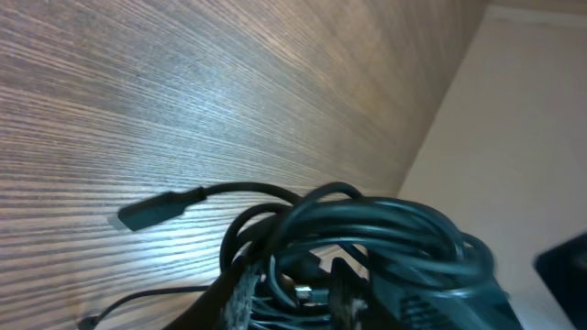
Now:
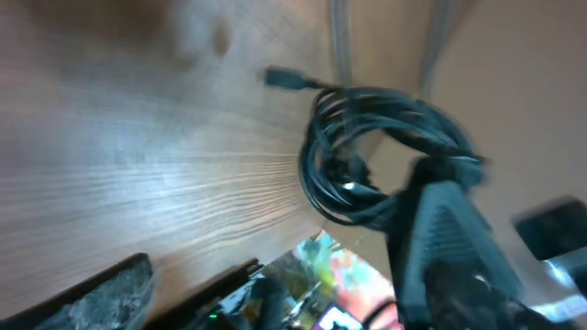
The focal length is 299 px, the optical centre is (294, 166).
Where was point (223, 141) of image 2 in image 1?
[234, 168]
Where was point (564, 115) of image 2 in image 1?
out of view
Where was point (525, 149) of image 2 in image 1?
[557, 169]
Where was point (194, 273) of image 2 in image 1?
hidden
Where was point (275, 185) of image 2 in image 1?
hidden
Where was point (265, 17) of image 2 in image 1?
[257, 59]
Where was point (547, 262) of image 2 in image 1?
moved
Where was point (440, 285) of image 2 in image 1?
on the gripper
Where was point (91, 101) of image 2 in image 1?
[121, 126]
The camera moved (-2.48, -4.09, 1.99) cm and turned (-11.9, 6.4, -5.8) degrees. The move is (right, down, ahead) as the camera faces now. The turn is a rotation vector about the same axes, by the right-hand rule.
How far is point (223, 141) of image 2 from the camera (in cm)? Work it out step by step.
In image 1: (234, 168)
Lens distortion: small
Corrected for the turn = (234, 168) rotated by (11.9, -6.4, 5.8) degrees = (200, 96)
Parallax in y = 96 - 141 = -45 px
Pixels from centre = 96 - 166 = -70 px
Depth = (focal length * move down - pixels from centre * move ahead) / parallax = (299 * (-4.09) - (-70) * 1.99) / (-45) = (-1222.91 - (-139.3)) / (-45) = -1083.61 / (-45) = 24.1 cm
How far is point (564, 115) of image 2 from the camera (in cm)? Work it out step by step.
In image 1: out of view, so can't triangulate
Estimated depth ≈ 62.4 cm
